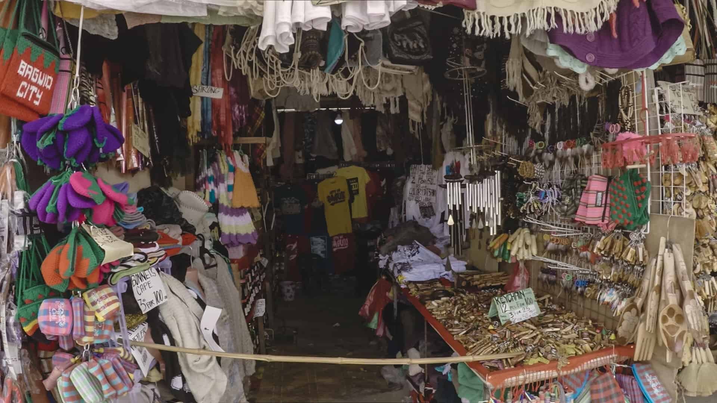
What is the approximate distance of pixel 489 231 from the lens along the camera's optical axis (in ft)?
15.9

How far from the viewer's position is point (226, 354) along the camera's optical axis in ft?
8.68

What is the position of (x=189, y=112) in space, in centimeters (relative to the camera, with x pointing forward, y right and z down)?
(340, -123, -65)

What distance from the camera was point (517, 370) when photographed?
2.67 meters

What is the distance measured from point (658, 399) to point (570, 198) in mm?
1337

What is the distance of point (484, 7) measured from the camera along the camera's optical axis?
2.12 meters

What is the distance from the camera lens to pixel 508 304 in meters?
3.30

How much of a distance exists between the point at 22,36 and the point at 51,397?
1760 millimetres

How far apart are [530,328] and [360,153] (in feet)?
13.4

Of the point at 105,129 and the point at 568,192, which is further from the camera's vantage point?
the point at 568,192

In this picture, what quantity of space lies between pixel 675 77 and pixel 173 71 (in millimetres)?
3126

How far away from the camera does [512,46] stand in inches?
130

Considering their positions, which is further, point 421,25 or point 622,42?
point 421,25

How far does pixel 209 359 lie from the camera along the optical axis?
2865 millimetres

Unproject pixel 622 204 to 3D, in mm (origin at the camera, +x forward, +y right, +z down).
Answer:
(2814, 1595, 17)

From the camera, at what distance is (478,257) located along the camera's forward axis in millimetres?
5219

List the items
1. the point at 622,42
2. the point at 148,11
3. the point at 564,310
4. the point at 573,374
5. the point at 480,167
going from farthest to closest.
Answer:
the point at 480,167 > the point at 564,310 > the point at 573,374 > the point at 622,42 > the point at 148,11

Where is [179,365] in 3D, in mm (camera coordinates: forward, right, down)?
(2863, -1102, 1008)

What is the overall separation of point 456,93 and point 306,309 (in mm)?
4898

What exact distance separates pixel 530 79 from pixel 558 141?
517 mm

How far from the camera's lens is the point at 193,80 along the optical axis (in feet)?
10.7

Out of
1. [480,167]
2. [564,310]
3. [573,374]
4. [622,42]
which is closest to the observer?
[622,42]

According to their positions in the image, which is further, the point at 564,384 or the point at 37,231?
the point at 564,384
